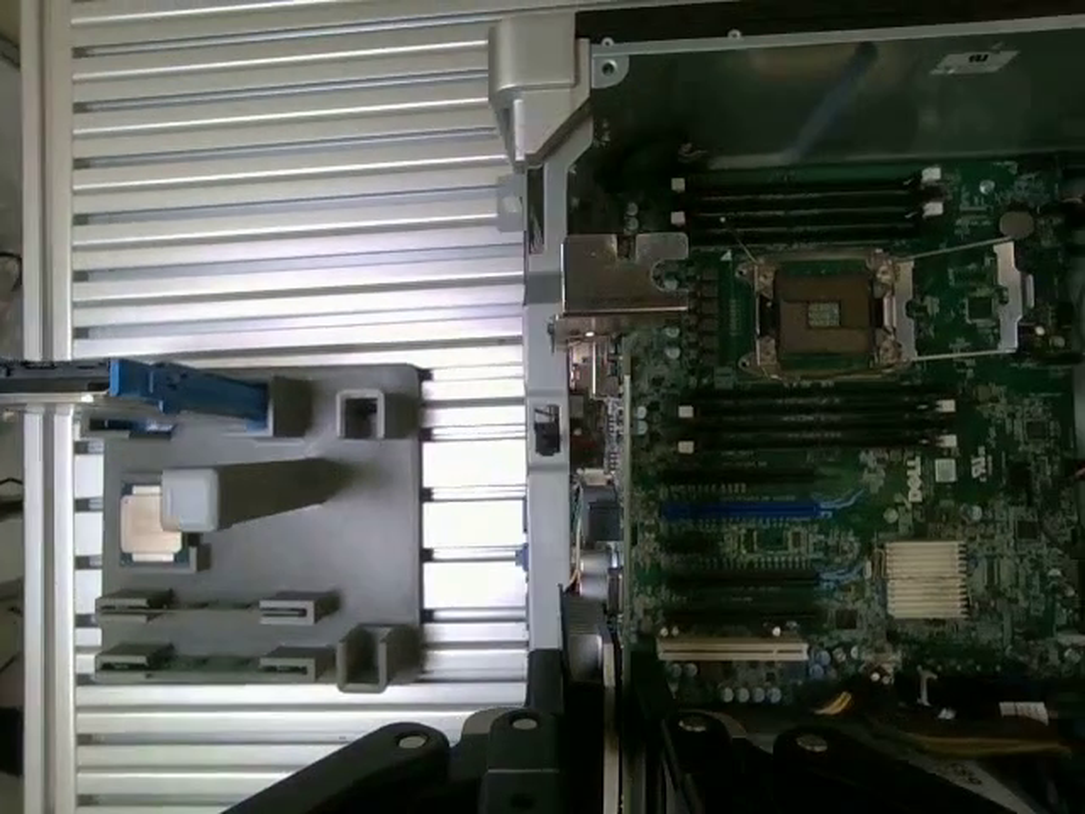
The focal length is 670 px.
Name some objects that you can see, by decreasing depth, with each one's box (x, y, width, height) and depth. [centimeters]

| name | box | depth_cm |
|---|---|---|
| gray plastic tray | [103, 366, 319, 292] | 43.5 |
| CPU processor | [119, 482, 90, 89] | 43.1 |
| blue plastic part | [661, 500, 171, 22] | 39.8 |
| green motherboard | [615, 158, 470, 546] | 39.6 |
| blue plastic part | [821, 561, 45, 27] | 39.2 |
| silver heatsink | [885, 539, 83, 80] | 38.2 |
| blue plastic part | [108, 360, 162, 69] | 31.8 |

